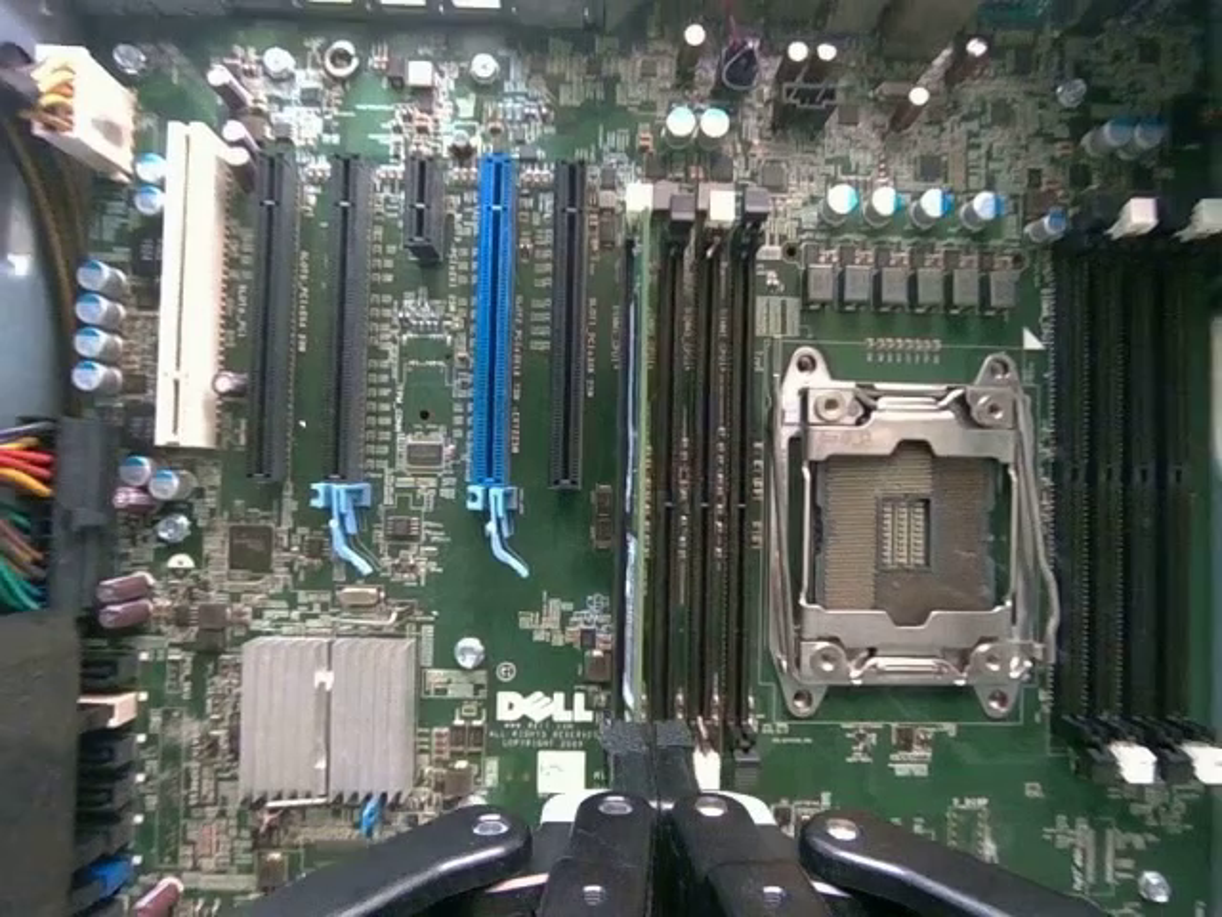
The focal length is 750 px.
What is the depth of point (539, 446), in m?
0.21
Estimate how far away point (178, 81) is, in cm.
21.2
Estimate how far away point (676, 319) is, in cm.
21.0
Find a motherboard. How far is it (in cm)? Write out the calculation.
Position in the image: (718, 371)
Edge pixels: (117, 458), (1207, 458)
Size in the image = 1207 − 117 = 1090 px
Real size ≈ 31.0 cm
Distance from the camera = focal length × real size ÷ size in the image = 750 × 31.0 ÷ 1090 = 21.3 cm
